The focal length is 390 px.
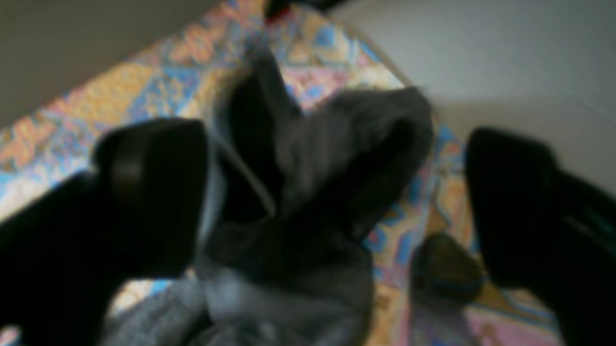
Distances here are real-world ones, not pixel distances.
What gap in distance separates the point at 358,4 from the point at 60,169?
35.9 centimetres

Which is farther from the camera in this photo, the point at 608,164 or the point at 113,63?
the point at 113,63

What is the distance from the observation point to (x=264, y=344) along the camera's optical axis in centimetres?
22.0

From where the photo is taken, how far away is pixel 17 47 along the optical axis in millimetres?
442

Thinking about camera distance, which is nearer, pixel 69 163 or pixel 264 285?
pixel 264 285

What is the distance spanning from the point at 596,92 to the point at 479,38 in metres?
0.101

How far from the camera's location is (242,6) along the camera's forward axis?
478 millimetres

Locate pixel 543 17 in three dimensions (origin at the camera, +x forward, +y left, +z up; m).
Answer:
(0.295, -0.189, 0.124)

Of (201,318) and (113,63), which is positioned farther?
(113,63)

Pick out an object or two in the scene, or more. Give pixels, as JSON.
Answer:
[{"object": "t-shirt", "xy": [316, 209]}]

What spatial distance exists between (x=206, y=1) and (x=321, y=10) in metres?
0.156

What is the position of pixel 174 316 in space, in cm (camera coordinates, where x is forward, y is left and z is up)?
(24.9, 8.4, -9.1)

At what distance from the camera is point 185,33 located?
491 mm

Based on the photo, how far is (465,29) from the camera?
321 mm

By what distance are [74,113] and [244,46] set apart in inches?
8.90

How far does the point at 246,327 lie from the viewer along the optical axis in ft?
0.748

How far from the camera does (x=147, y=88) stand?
0.453 metres

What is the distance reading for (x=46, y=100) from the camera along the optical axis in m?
0.492
